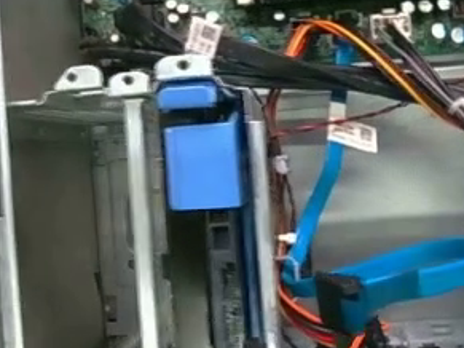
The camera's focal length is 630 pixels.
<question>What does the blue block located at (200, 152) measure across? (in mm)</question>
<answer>23</answer>
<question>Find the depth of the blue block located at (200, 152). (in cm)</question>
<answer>19.8</answer>
